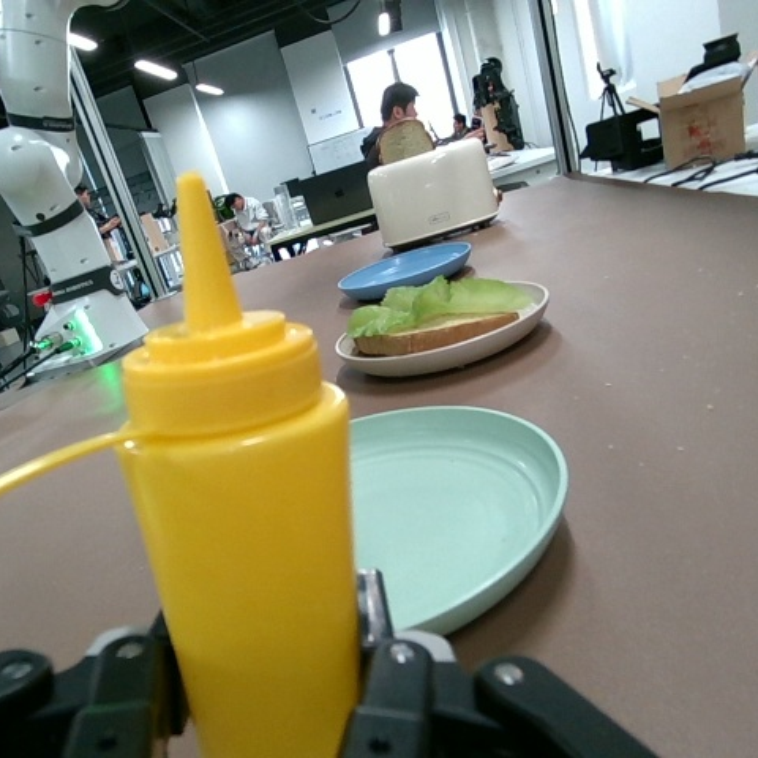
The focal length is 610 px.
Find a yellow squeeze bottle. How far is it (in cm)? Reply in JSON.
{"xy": [236, 454], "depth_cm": 9.4}
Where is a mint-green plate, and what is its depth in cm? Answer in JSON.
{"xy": [460, 488], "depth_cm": 31.6}
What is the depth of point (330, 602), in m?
0.112
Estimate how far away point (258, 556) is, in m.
0.101
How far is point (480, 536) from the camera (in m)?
0.275
